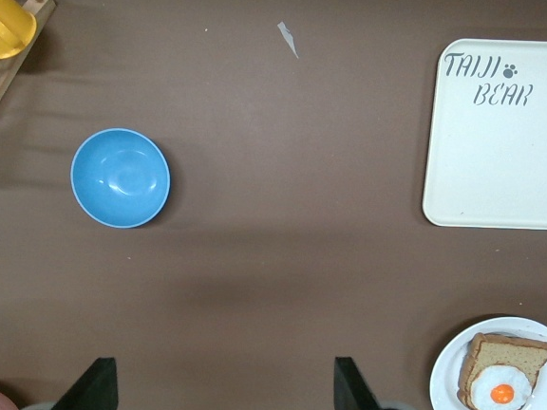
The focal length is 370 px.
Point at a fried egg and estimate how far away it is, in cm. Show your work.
Pixel: (500, 390)
Opposite edges: (471, 391), (531, 391)
Size in the image = 531 − 471 = 60 px
True size ≈ 9.1 cm
Depth = focal length × true size / size in the image = 370 × 9.1 / 60 = 56.1 cm
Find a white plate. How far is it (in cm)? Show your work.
Pixel: (488, 175)
Opposite edges: (486, 226), (492, 40)
Size in the image = √((492 − 486)² + (226 − 40)²) = 186 px
True size ≈ 26.1 cm
Depth = focal length × true size / size in the image = 370 × 26.1 / 186 = 51.9 cm
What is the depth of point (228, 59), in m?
0.512
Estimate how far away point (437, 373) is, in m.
0.574
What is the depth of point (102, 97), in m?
0.522
